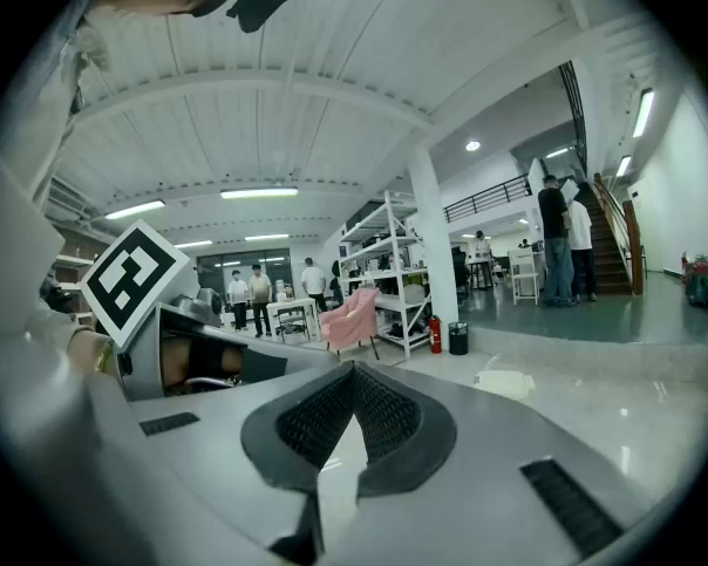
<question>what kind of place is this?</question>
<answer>an open workshop or office space</answer>
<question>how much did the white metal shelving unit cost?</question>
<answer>can't tell what the shelving cost from a photo.</answer>
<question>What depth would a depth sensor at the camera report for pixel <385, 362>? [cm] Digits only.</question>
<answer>192</answer>
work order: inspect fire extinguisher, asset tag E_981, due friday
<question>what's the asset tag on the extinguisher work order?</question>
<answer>E_981</answer>
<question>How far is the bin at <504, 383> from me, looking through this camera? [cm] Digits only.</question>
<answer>65</answer>
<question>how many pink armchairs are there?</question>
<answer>just one</answer>
